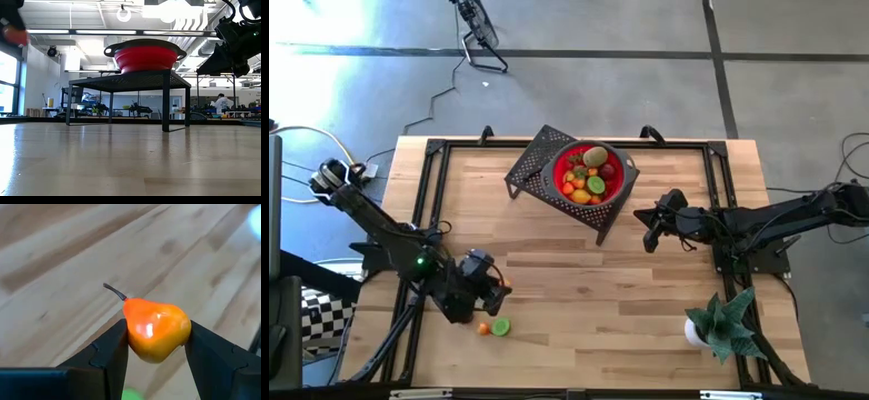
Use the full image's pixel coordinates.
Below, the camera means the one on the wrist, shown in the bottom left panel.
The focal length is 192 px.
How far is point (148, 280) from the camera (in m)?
0.28
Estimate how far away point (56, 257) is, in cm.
22.1
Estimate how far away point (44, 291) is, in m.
0.21
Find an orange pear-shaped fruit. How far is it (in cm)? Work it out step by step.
Location: (156, 330)
Edge pixels: (133, 351), (149, 300)
Size in pixels = sqrt((149 - 133)^2 + (351 - 300)^2) = 53 px
True size ≈ 2.5 cm
Depth = focal length * true size / size in pixels = 192 * 2.5 / 53 = 9.1 cm
